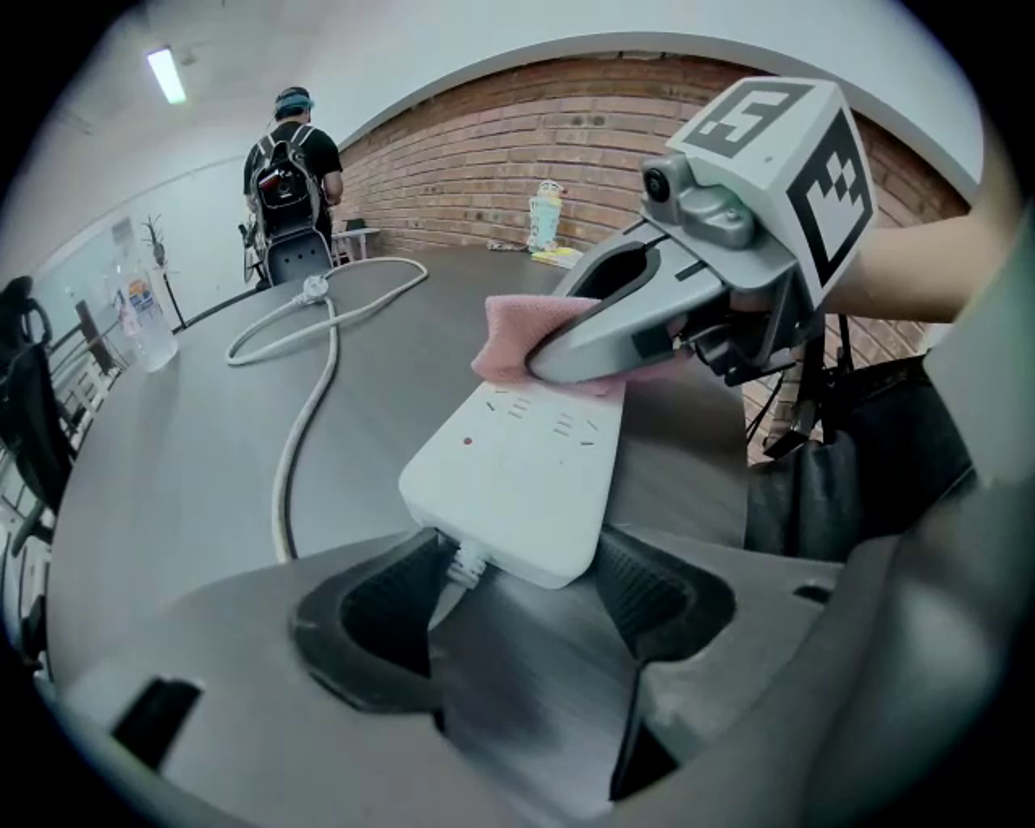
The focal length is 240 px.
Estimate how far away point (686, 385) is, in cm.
22.0
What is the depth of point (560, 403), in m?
0.14
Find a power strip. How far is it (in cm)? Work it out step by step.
Location: (519, 460)
Endpoints: (407, 464), (607, 495)
Size in the image = √((607 - 407)² + (495 - 464)²) = 202 px
Real size ≈ 8.8 cm
Depth = focal length × real size / size in the image = 240 × 8.8 / 202 = 10.5 cm
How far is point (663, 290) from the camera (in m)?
0.09
